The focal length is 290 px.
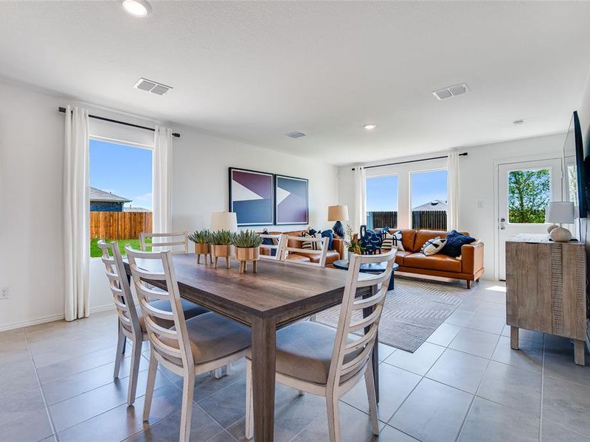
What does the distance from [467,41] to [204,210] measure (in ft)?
12.1

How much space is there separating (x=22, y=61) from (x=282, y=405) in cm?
331

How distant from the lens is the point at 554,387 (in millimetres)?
1870

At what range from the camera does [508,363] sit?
2.18 m

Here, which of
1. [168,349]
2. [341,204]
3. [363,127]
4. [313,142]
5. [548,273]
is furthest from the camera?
[341,204]

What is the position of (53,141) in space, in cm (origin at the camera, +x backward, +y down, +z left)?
(-306, -86, 259)

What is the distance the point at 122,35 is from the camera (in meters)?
2.03

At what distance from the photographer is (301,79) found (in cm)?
267

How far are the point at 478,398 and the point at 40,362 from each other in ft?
10.2

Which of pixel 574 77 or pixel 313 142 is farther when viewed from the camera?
pixel 313 142

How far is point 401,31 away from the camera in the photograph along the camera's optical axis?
197 centimetres

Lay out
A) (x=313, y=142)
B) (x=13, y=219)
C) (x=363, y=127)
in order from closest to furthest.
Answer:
(x=13, y=219)
(x=363, y=127)
(x=313, y=142)

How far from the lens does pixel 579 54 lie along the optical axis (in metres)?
2.29

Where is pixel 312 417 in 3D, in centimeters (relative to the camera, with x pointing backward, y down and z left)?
(-161, 110, -10)

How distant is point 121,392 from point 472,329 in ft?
9.89

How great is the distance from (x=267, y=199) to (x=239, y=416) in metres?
4.06

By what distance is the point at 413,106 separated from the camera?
10.9 ft

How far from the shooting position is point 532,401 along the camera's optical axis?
1736mm

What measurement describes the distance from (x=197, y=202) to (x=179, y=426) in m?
3.20

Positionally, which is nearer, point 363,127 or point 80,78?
point 80,78

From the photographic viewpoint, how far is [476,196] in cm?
528

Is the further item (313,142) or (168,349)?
(313,142)

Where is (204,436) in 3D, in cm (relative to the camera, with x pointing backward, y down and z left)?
(-146, 110, 46)
